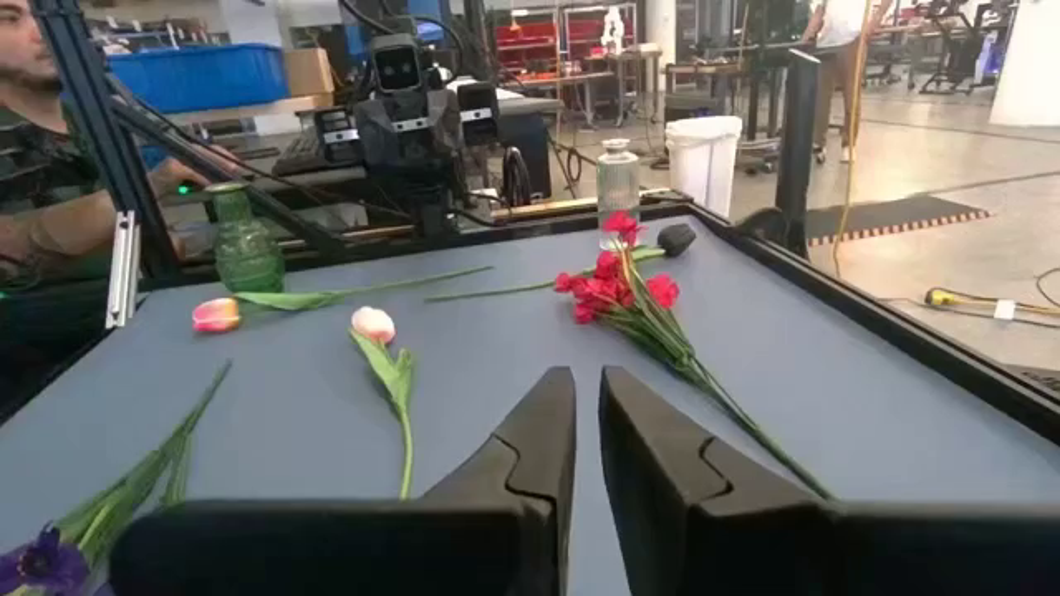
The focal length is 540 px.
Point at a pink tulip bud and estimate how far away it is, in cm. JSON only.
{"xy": [373, 323], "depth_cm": 45.1}
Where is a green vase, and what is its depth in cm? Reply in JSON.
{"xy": [249, 255], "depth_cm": 60.0}
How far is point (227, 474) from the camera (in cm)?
33.0
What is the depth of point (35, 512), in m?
0.313
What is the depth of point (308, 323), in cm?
49.4
